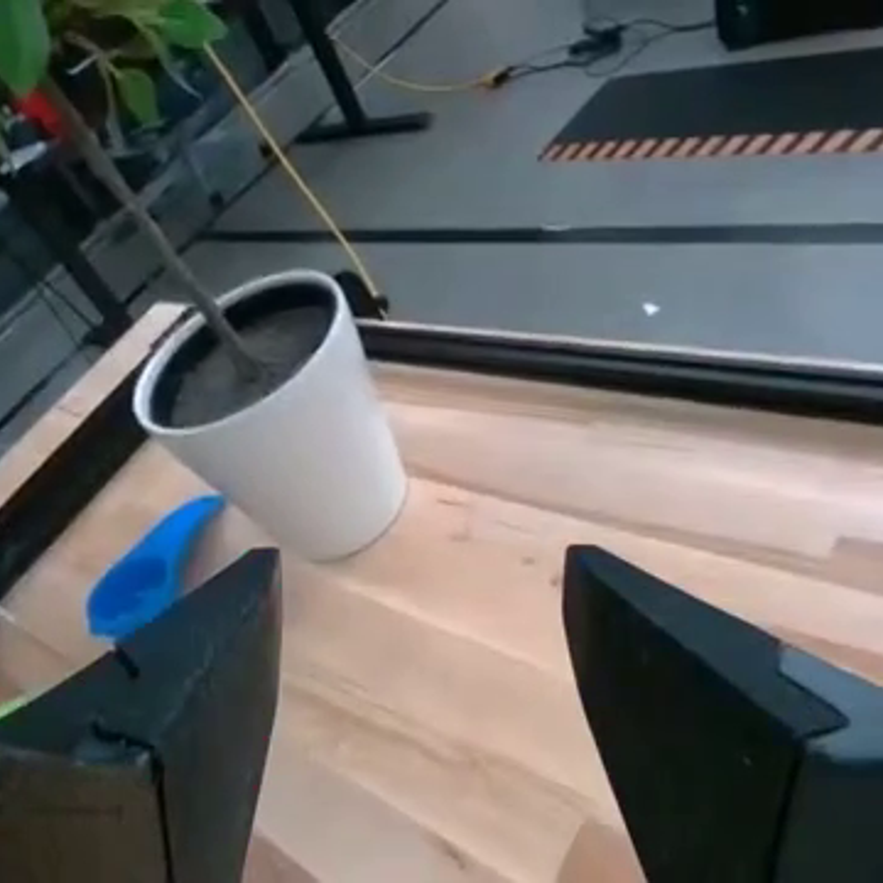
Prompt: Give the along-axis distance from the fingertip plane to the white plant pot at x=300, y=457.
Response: approximately 30.0 centimeters

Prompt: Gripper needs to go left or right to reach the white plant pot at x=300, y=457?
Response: left

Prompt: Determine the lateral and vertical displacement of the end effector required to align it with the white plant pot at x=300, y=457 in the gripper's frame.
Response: left: 4.0 centimeters; down: 10.0 centimeters

